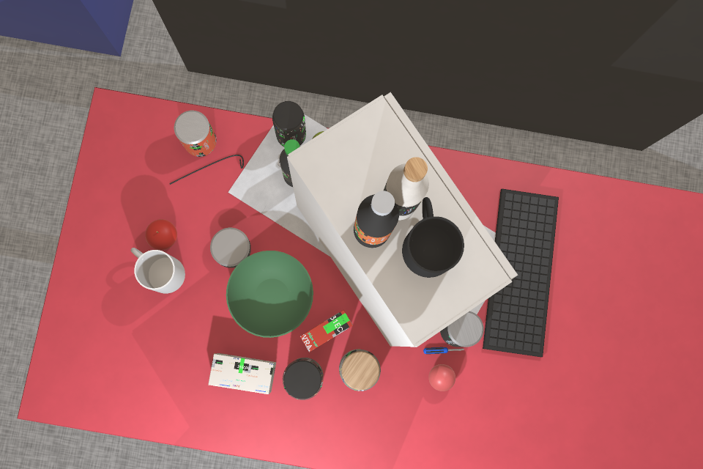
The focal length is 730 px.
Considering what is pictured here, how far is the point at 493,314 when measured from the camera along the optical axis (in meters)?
1.58

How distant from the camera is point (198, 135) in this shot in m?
1.52

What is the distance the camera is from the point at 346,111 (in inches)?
98.20

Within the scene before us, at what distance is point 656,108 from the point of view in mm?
2122

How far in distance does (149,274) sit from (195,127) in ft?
1.10

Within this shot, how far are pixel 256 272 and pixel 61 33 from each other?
1.30 meters

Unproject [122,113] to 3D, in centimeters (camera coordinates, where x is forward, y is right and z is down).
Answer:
(163.8, -51.5, -27.1)

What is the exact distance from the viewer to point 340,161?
119.3cm

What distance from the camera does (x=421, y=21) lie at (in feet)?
6.02

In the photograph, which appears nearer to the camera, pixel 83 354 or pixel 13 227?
pixel 83 354

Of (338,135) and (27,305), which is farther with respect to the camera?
(27,305)

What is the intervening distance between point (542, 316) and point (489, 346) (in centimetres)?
13.4

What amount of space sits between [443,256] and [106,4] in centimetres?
162.7

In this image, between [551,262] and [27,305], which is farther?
[27,305]

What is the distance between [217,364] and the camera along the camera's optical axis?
1488 mm

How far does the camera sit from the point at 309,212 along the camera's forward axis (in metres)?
1.43

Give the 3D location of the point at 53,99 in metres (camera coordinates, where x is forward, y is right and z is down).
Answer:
(2.464, -1.007, -0.457)
